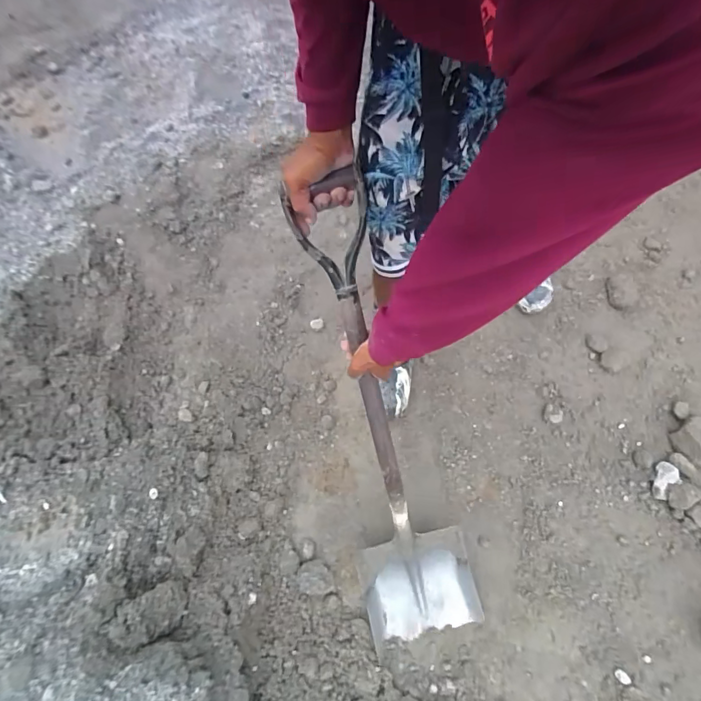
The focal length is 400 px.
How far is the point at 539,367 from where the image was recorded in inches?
42.74

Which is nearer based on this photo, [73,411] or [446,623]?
[446,623]

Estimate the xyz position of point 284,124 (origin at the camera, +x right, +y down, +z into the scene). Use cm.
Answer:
(-26.3, -90.3, 160.0)

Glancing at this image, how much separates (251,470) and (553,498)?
28.92 inches

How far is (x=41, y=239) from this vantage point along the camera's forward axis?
130.4 centimetres

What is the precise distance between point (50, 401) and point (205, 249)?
0.639 meters

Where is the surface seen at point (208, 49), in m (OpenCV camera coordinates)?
(-0.667, -1.413, 1.875)

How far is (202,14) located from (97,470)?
2249 mm

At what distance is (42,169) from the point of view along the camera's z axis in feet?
5.198

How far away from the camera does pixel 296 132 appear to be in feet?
5.063

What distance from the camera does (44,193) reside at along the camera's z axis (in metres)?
1.504

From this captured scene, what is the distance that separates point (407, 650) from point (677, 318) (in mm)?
1101

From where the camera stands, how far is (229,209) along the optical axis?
1.428 m

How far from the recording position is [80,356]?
1.111 metres

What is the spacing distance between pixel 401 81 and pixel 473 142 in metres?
0.116

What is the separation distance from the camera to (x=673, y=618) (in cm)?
85.2

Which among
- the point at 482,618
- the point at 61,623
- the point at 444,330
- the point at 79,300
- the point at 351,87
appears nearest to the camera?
the point at 444,330

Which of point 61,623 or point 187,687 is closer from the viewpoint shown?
point 187,687

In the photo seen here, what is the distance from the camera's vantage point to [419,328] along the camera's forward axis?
44.9 cm

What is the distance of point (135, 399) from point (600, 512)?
1.201 m

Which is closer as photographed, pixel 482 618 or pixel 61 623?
pixel 61 623

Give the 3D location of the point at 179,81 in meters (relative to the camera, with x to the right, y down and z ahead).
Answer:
(-0.774, -1.217, 1.808)

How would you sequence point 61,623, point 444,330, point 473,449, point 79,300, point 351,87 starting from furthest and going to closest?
1. point 79,300
2. point 473,449
3. point 61,623
4. point 351,87
5. point 444,330
